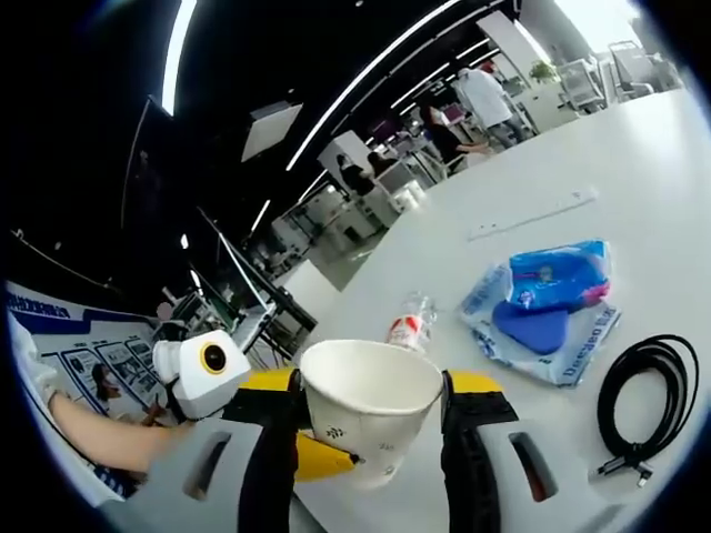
Operator: Checking: how far is the point at (x=453, y=136) from my camera right now?
Robot: approximately 2.21 m
Operator: Determine whether the point at (x=460, y=183) is located at a distance greater than 2 m from the camera.
Robot: no
Operator: Along the viewing direction, how far away is the point at (x=413, y=225)?
Robot: approximately 0.81 m
Operator: Please estimate how far the point at (x=283, y=253) lies from the point at (x=453, y=136).
Robot: approximately 4.49 m
Operator: Distance from camera: which is greater, the point at (x=334, y=208) or the point at (x=431, y=128)?
Robot: the point at (x=334, y=208)
Operator: Do you think the point at (x=331, y=288) or the point at (x=283, y=253) is closer to the camera?
Robot: the point at (x=331, y=288)
Operator: How far do you reckon the point at (x=413, y=225) is from the point at (x=334, y=208)?
Robot: approximately 4.76 m
